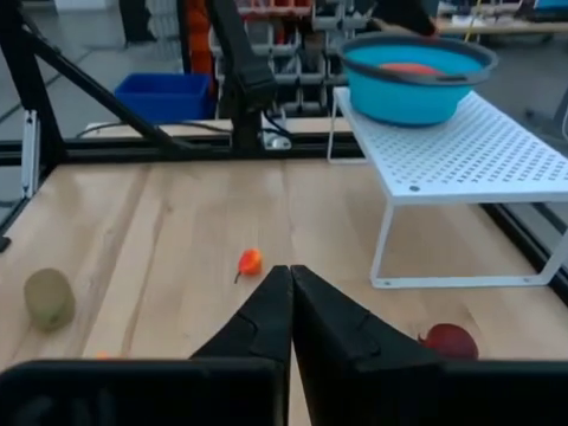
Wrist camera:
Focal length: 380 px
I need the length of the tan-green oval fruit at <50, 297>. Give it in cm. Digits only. 6.8
